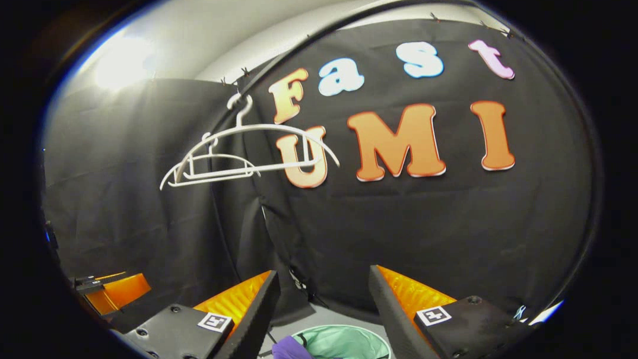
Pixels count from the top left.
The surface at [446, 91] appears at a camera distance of 58.5 centimeters.
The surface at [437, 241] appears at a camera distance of 67.5 centimeters.
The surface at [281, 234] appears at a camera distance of 118.2 centimeters.
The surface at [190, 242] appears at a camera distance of 80.9 centimeters.
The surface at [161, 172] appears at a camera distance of 75.2 centimeters.
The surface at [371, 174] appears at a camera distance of 80.6 centimeters.
